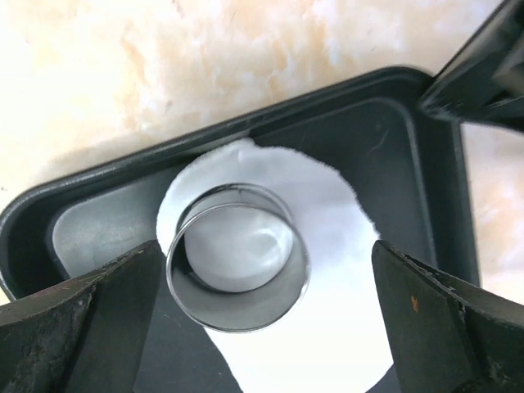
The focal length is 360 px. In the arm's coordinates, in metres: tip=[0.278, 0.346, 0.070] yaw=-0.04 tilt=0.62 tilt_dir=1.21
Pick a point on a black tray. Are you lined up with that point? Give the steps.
Black tray: at (78, 220)
Spot straight below the gripper: (248, 209)
Error right in the picture: about -0.089 m
Error up in the picture: about -0.002 m
Picture right, in the arm's axes = (cos(yaw), sin(yaw)) = (cos(-0.04), sin(-0.04)) = (0.999, -0.040)
Picture up, in the arm's axes = (-sin(yaw), cos(yaw)) = (0.040, 0.999)
Move = error right * picture right + error up * picture up = -0.089 * (0.999, -0.040) + (-0.002) * (0.040, 0.999) = (-0.089, 0.002) m
New position = tip + move = (0.278, 0.346) + (-0.089, 0.002) = (0.189, 0.348) m
Distance to move = sqrt((-0.089)^2 + 0.002^2) = 0.089 m
Lined up (within 0.02 m)? 0.089 >= 0.02, so no
